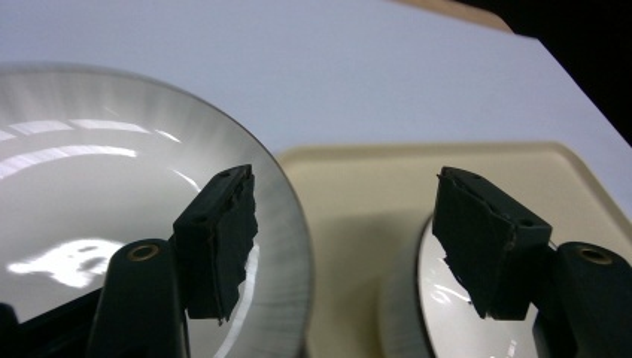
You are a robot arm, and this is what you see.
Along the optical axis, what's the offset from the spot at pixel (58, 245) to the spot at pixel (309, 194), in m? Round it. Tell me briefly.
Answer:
0.06 m more distance.
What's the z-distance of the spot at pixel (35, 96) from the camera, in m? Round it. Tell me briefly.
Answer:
Roughly 0.15 m.
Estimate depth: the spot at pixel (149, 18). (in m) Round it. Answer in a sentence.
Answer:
It's 0.23 m away.
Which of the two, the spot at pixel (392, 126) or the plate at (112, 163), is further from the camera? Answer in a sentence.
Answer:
I think the spot at pixel (392, 126).
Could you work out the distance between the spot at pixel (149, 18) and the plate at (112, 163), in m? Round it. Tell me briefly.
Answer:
~0.13 m
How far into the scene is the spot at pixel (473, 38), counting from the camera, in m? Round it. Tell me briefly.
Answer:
Somewhere near 0.47 m.
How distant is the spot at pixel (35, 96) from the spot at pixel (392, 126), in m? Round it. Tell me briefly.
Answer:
Somewhere around 0.24 m.
